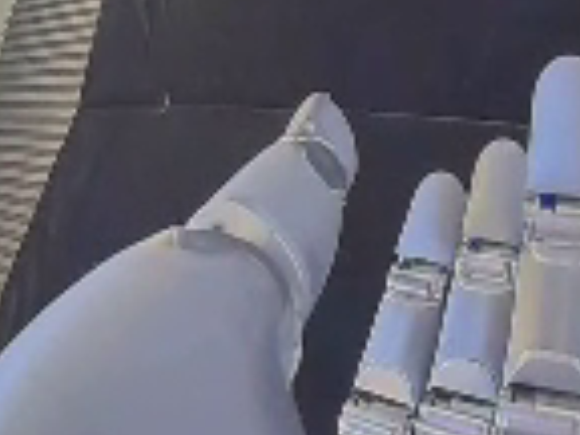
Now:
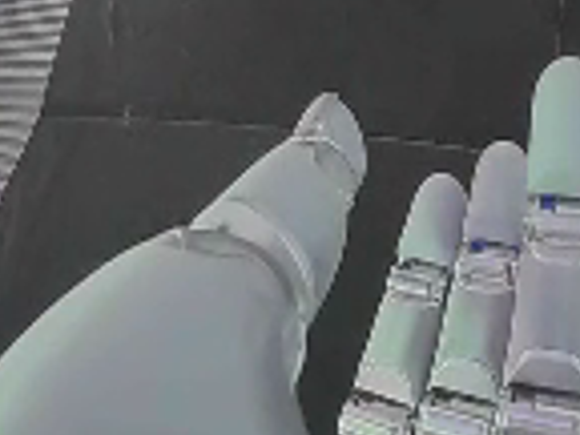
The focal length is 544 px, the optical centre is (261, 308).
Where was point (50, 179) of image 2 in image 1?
[92, 170]
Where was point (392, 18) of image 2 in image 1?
out of view
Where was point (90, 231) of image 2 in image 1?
[134, 221]
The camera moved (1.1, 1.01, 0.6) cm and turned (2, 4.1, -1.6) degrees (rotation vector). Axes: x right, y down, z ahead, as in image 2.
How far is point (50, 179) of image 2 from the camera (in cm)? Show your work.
Same point in image 1: (92, 170)
Lens distortion: too large to triangulate
Depth ≈ 101.6 cm
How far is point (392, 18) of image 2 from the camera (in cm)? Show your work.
Same point in image 1: out of view, so can't triangulate
Depth ≈ 79.2 cm
